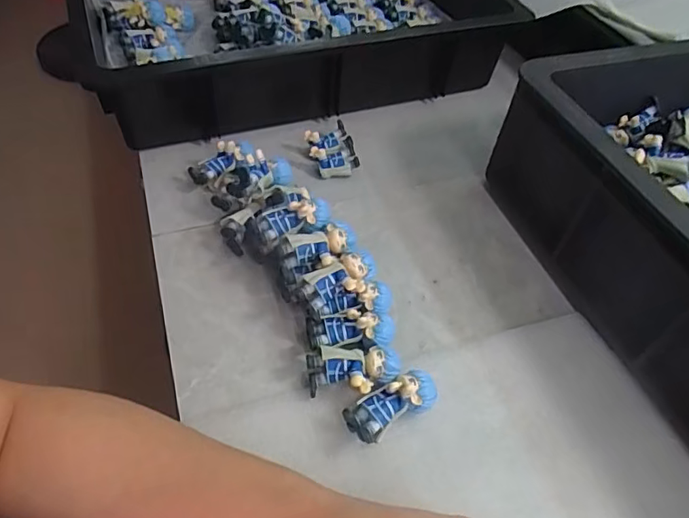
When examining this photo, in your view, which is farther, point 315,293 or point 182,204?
point 182,204

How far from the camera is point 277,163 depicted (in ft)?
1.444

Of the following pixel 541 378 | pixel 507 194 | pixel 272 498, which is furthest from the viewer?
pixel 507 194

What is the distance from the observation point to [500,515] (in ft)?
1.035

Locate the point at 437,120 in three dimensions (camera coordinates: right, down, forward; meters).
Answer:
(0.104, -0.155, 0.584)

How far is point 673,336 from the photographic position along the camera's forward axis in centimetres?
34.2

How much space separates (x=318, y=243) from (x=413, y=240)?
0.110 metres

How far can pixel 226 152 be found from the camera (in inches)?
18.43

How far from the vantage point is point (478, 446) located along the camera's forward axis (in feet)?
1.126

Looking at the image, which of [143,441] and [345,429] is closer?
[143,441]

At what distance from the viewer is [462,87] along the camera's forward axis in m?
0.608

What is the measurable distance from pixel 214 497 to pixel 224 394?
0.334 ft

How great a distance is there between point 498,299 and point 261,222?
19.9 centimetres

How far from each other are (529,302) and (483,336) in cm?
5.3

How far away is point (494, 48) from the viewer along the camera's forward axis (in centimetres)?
57.9

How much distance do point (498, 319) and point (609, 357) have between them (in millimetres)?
84

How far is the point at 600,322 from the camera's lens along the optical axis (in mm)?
405

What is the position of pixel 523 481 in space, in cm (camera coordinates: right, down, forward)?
(11.3, 14.0, 33.1)

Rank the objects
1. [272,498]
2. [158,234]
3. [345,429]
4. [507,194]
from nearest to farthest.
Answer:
1. [272,498]
2. [345,429]
3. [158,234]
4. [507,194]

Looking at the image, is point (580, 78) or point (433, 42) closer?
point (580, 78)

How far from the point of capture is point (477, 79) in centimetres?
61.0

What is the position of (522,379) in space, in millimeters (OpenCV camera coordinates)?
(128, 87, 377)

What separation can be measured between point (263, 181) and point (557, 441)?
28.9 centimetres
